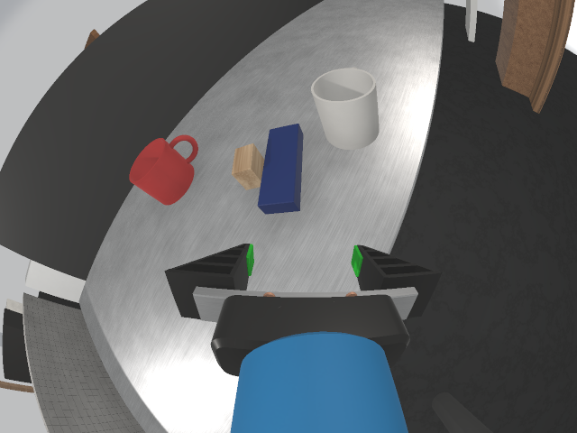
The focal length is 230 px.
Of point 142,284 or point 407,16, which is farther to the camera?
point 407,16

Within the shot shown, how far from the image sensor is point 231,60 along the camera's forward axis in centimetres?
66.2

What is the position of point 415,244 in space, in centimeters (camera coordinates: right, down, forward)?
(54.0, 12.1, 85.5)

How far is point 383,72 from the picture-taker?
32.6cm

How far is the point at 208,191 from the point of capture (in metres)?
0.33

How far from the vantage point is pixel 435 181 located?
928 mm

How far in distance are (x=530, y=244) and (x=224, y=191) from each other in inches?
50.42

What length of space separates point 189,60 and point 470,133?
1419mm

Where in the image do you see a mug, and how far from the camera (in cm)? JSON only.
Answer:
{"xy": [348, 115], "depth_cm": 22.6}

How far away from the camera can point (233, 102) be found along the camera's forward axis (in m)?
0.43

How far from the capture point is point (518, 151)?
78.6cm

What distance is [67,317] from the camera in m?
0.32

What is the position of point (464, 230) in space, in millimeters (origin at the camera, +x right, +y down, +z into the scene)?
(782, 62, 789)

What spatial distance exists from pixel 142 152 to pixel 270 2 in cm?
85.8

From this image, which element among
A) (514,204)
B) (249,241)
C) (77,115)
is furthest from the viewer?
(514,204)

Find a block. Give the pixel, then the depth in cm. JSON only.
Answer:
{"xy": [282, 170], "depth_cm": 26.6}

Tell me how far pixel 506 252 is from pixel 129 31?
157.5 centimetres

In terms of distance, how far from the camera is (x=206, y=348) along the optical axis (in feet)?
0.74

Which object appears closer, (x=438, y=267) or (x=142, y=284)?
(x=142, y=284)
